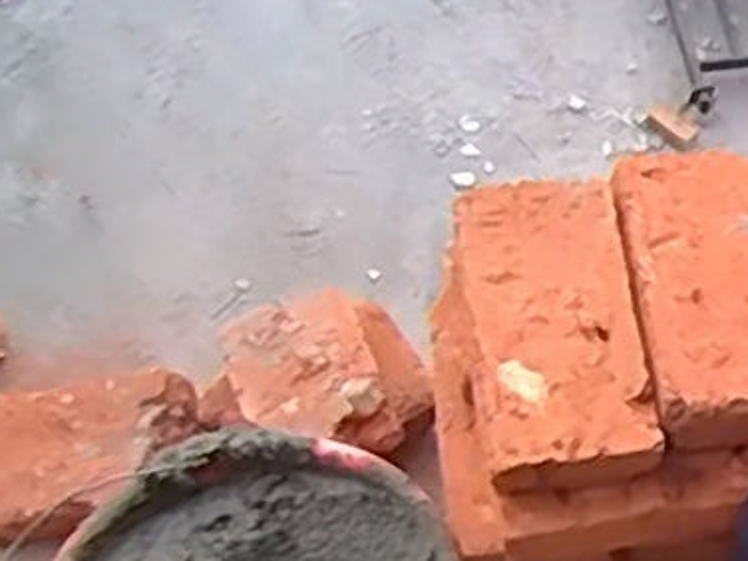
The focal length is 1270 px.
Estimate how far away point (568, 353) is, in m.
0.737
